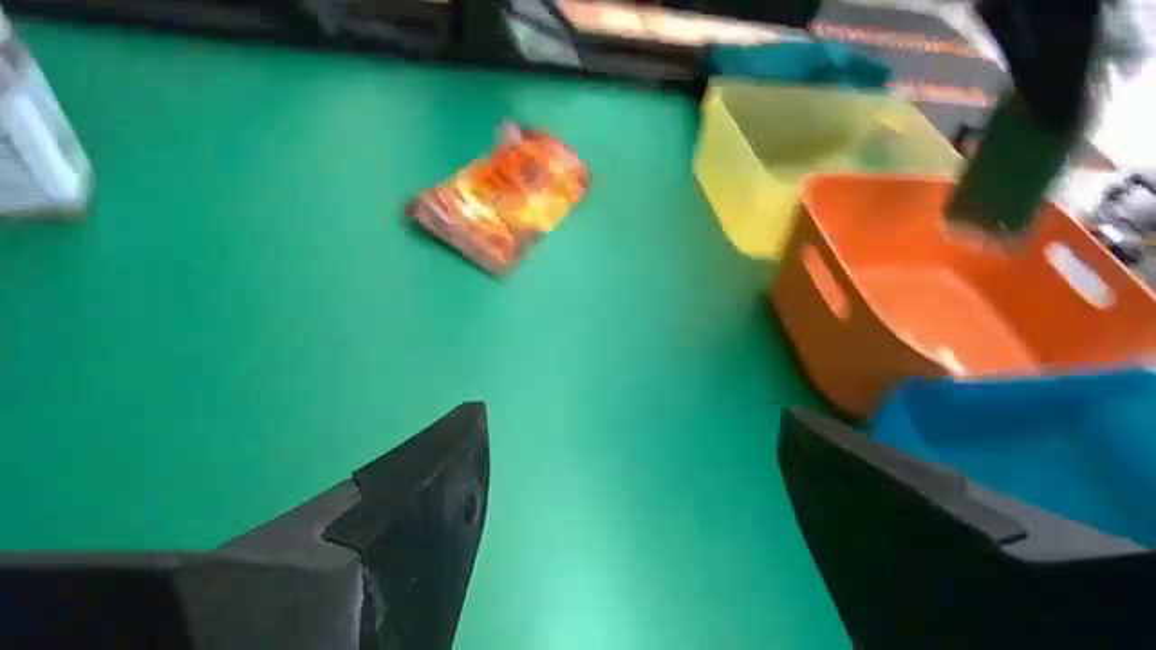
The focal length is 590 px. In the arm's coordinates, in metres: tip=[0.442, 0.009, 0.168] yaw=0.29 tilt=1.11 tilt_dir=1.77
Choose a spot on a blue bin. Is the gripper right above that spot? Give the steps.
Blue bin: pixel (1044, 436)
Going straight down, the gripper lands: below the image
Gap right in the image ≈ 0.305 m
Gap up in the image ≈ 0.132 m
Image right, in the arm's axes = (cos(yaw), sin(yaw)) = (cos(0.29), sin(0.29)) = (0.958, 0.286)
Image up, in the arm's axes = (-sin(yaw), cos(yaw)) = (-0.286, 0.958)
Move = gap right · image right + gap up · image up = 0.305 · (0.958, 0.286) + 0.132 · (-0.286, 0.958) = (0.254, 0.214) m
New position = tip + move = (0.442, 0.009) + (0.254, 0.214) = (0.696, 0.223) m
Length of the move = √(0.254² + 0.214²) = 0.332 m
Lined up (within 0.02 m)? 0.332 ≥ 0.02, so no
